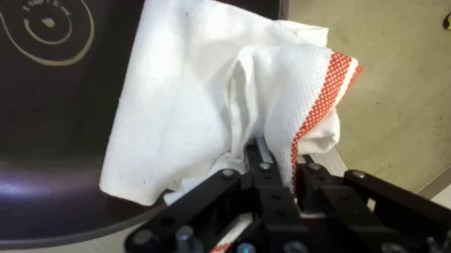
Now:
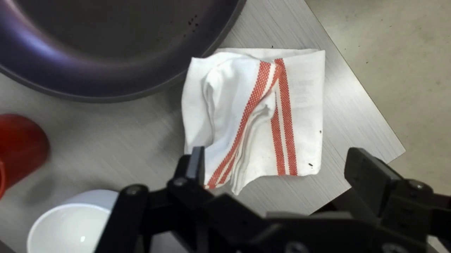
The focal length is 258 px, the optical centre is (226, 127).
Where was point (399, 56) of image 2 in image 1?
hidden
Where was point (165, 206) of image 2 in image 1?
on the gripper
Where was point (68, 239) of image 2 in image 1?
out of view
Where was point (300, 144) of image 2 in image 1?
hidden
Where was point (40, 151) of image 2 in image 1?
out of view
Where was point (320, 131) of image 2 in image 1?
hidden
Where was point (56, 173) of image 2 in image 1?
out of view
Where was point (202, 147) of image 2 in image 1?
on the gripper
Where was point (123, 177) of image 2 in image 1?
out of view
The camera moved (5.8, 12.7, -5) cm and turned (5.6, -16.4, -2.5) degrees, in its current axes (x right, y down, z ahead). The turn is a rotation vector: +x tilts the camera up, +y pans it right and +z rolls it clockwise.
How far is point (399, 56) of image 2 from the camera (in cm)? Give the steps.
Match in image 1: hidden, so can't triangulate
Depth by eye ≈ 124.3 cm
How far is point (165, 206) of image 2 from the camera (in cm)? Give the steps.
Match in image 1: it moves with the camera, so can't triangulate
Depth by eye ≈ 10.9 cm
